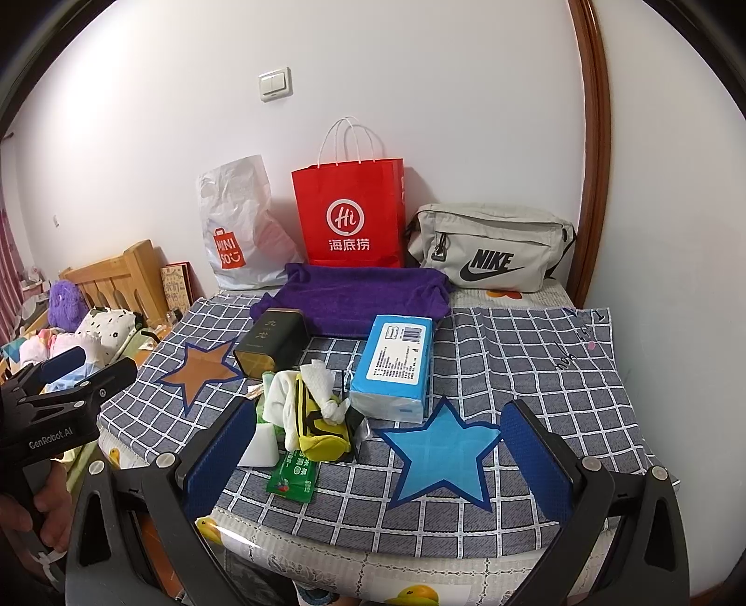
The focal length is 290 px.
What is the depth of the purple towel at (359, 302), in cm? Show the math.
True span ~ 37.2 cm
Endpoints: (260, 299), (449, 305)
Span in the image = sqrt((449 - 260)**2 + (305 - 299)**2) = 189 px
Distance from the camera = focal length * true span / span in the image = 290 * 37.2 / 189 = 57.1 cm
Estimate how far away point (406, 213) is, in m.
0.689
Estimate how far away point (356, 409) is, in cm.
36.0
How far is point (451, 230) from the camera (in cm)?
57.3
